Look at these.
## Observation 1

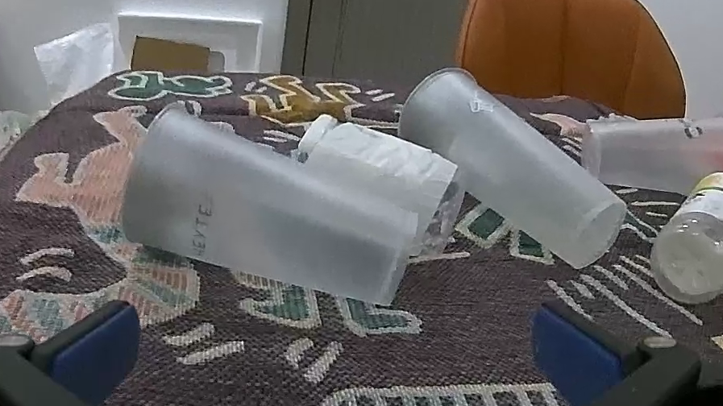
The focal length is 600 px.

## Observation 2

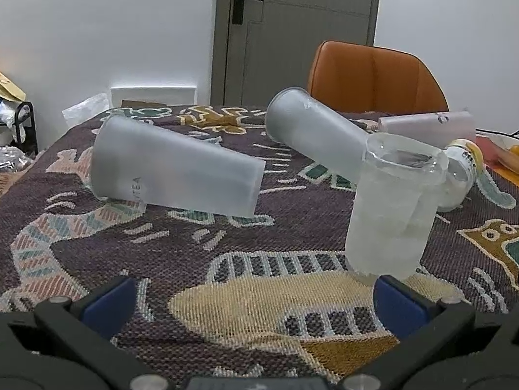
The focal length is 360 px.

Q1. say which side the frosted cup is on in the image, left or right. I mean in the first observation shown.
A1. right

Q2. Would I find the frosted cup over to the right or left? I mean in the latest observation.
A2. left

